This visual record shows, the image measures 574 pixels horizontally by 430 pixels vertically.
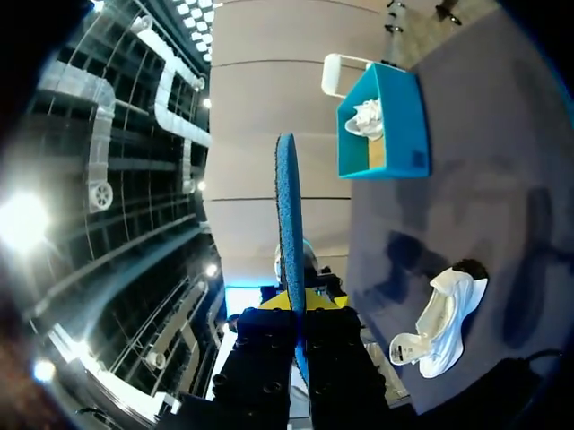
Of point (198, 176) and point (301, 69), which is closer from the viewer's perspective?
point (301, 69)

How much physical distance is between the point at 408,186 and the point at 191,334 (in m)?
6.48

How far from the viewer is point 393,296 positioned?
0.55 meters

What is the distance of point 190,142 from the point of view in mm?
4454

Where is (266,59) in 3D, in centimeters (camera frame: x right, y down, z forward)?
(-32.0, -156.1, 131.7)

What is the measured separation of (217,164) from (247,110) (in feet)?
2.02

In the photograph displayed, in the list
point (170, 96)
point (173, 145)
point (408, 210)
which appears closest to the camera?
point (408, 210)

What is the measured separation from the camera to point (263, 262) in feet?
7.09

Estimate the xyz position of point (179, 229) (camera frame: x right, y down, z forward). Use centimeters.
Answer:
(-361.1, 28.7, 486.3)

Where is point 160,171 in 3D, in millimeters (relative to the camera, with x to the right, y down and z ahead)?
(-3774, -1327, 3999)

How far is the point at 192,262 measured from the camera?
16.898 ft

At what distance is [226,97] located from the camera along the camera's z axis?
4.855 ft

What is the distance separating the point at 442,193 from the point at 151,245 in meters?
5.42

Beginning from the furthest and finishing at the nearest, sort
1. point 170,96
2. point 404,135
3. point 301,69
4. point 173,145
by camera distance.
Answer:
point 173,145
point 170,96
point 301,69
point 404,135

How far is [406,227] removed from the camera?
50.4 cm

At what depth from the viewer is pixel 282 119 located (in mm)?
1679

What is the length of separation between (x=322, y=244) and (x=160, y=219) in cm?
452.5

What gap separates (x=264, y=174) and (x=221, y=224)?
0.68 metres

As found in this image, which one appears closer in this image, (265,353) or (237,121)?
(265,353)

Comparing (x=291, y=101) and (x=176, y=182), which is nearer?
(x=291, y=101)

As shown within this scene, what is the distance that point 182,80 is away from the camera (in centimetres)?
339.4

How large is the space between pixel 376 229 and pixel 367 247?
118 millimetres

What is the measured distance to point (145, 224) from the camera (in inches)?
139.67
